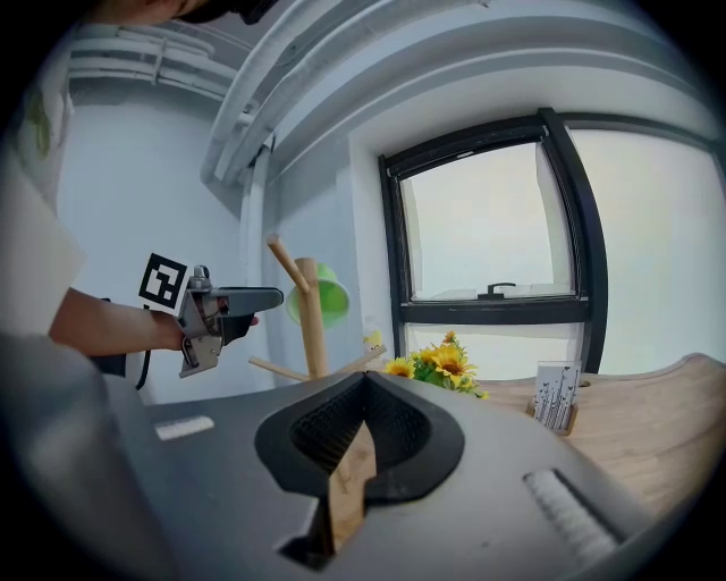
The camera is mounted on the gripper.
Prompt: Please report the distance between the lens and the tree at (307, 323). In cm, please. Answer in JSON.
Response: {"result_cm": 15.3}

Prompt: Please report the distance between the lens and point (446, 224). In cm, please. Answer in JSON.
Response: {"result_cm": 75.9}

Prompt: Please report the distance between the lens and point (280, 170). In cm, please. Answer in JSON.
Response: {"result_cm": 106.6}

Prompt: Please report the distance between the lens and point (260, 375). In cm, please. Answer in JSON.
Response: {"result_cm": 89.9}

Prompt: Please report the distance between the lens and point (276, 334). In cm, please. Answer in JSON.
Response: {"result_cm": 111.1}

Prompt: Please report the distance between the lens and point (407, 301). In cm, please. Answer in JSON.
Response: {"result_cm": 85.5}

